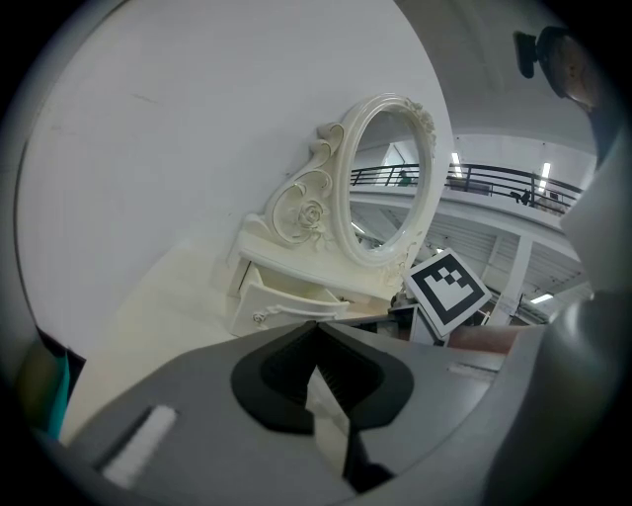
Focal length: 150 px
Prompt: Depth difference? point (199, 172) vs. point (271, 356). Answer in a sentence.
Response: Compared with point (271, 356), point (199, 172) is farther from the lens by 0.174 m.

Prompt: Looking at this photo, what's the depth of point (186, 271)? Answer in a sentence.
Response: The camera's distance to point (186, 271) comes out to 0.272 m.

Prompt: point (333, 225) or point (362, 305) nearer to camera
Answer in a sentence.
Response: When point (333, 225) and point (362, 305) are compared by distance to the camera, the closer is point (333, 225).

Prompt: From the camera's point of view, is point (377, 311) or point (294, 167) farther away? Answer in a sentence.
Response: Of point (294, 167) and point (377, 311), the one with the larger depth is point (377, 311).

